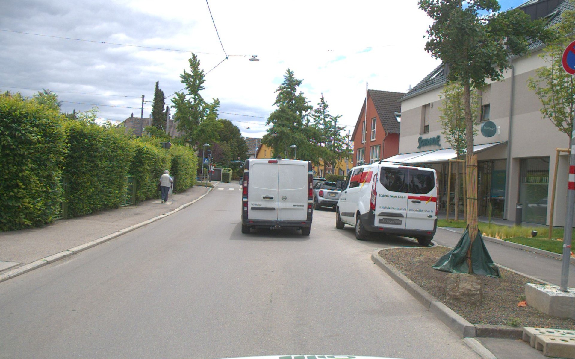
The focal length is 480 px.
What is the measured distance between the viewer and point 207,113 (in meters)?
54.3

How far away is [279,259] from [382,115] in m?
37.2

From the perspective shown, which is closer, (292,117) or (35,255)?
(35,255)

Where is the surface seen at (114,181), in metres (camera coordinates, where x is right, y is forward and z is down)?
(-6.25, 17.03, 0.17)

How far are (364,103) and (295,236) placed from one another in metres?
37.7

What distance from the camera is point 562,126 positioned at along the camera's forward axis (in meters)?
12.9

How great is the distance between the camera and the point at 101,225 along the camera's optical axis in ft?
43.2

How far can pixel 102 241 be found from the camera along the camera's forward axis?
1055 centimetres

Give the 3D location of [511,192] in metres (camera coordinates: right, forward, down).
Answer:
(9.66, 21.36, 0.66)

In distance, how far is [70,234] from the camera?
35.9 feet

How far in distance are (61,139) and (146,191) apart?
1063 centimetres

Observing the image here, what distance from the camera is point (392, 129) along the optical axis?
42.9 metres

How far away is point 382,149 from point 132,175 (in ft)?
89.5

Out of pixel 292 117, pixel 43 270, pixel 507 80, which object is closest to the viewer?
pixel 43 270

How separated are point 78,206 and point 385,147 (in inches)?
1292

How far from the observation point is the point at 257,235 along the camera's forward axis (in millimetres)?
12391

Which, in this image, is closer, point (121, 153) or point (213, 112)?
point (121, 153)

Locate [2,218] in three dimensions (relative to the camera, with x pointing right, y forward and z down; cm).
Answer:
(-609, 1017, 84)

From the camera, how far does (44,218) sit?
11.4m

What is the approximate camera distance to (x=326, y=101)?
6411cm

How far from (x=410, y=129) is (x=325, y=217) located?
14716 mm

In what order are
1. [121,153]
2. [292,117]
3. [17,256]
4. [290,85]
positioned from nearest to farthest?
1. [17,256]
2. [121,153]
3. [292,117]
4. [290,85]

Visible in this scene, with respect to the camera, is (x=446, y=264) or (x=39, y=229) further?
(x=39, y=229)
